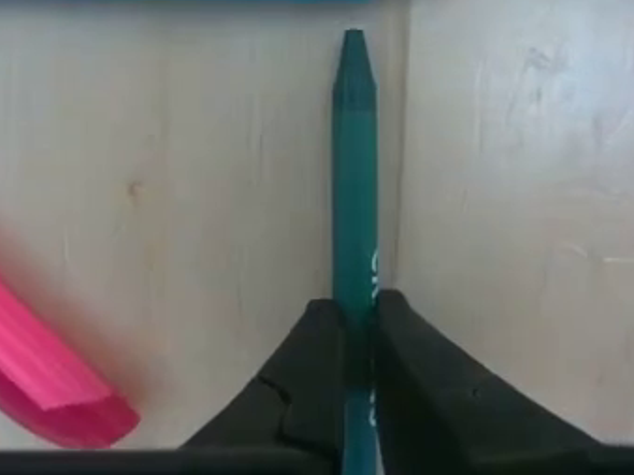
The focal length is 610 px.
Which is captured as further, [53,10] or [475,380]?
[53,10]

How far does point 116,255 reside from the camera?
103 millimetres

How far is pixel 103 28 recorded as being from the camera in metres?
0.097

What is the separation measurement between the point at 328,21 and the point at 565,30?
3.5 centimetres

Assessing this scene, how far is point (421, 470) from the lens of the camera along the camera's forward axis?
69 millimetres

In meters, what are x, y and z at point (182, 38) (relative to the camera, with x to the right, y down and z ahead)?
(-0.022, -0.032, 0.096)

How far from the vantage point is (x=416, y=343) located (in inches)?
3.36

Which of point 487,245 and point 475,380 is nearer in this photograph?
point 475,380

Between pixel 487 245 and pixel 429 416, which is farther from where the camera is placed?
pixel 487 245

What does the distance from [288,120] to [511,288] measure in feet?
0.145

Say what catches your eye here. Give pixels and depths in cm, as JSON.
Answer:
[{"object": "thin teal pen", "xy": [356, 182], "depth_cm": 9.3}]

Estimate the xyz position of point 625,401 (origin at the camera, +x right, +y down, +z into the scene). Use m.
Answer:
(0.049, 0.026, 0.099)

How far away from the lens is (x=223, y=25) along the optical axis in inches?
3.75

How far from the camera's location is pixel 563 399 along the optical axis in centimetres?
10.0

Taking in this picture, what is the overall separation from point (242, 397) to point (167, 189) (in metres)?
0.044

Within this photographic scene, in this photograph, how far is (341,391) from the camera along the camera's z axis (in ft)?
0.238

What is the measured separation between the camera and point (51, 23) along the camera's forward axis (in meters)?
0.098

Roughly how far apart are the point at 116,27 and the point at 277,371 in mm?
61
